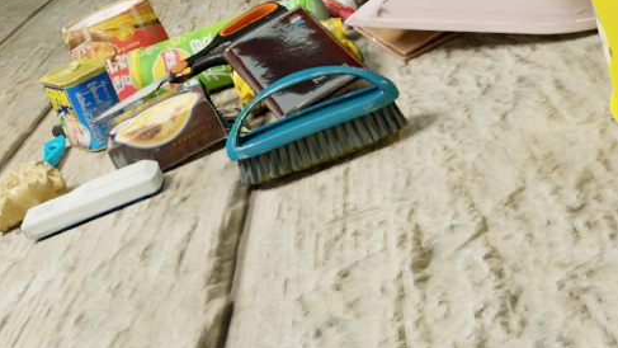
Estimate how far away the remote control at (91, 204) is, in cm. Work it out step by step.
Opposite edges: (21, 227), (162, 171)
True span across the line of sight ≈ 13.3 cm
Span in pixels = sqrt((162 - 21)^2 + (227 - 171)^2) = 152 px
Focal length ≈ 1160 px
Distance from the camera = focal length * true span / span in pixels = 1160 * 13.3 / 152 = 101.5 cm
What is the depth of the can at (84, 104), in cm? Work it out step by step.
Opposite edges: (67, 63), (105, 148)
True span across the line of sight ≈ 9.9 cm
Span in pixels = sqrt((105 - 67)^2 + (148 - 63)^2) = 93 px
Distance from the camera = focal length * true span / span in pixels = 1160 * 9.9 / 93 = 123.5 cm
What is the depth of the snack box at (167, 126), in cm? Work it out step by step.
Opposite edges: (111, 161), (215, 107)
True span across the line of sight ≈ 11.1 cm
Span in pixels = sqrt((215 - 111)^2 + (161 - 107)^2) = 117 px
Distance from the camera = focal length * true span / span in pixels = 1160 * 11.1 / 117 = 110.1 cm
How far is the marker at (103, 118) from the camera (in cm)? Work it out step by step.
Opposite edges: (56, 115), (145, 101)
True span across the line of sight ≈ 10.1 cm
Span in pixels = sqrt((145 - 56)^2 + (115 - 101)^2) = 90 px
Distance from the camera = focal length * true span / span in pixels = 1160 * 10.1 / 90 = 130.2 cm
